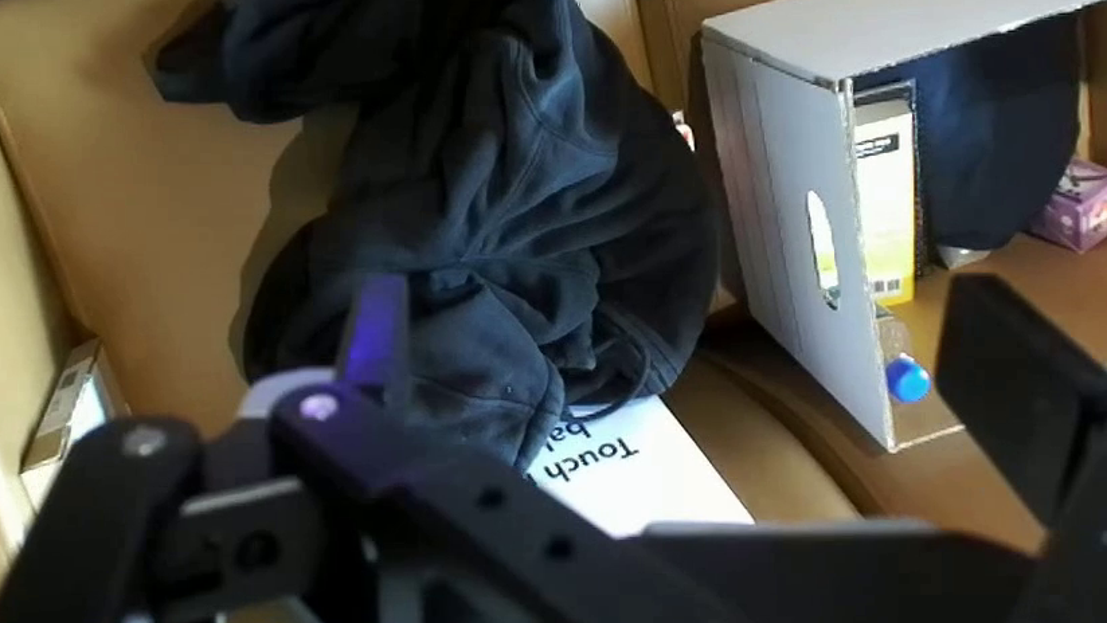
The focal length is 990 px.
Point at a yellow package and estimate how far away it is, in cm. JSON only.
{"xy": [887, 200], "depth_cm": 87.1}
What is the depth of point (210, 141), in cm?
85.6
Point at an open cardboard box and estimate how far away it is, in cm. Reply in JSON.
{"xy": [778, 177], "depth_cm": 82.8}
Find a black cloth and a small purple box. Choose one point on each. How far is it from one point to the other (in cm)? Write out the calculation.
Black cloth: at (491, 194), depth ≈ 75.6 cm
Small purple box: at (1083, 204), depth ≈ 98.3 cm
Gap across the image ≈ 58.9 cm
Depth gap = 98.3 - 75.6 = 22.7 cm
Total distance = sqrt(gap across the image^2 + depth gap^2) = sqrt(58.9^2 + 22.7^2) = 63.1 cm
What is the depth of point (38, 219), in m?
0.85
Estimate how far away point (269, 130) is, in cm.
86.3
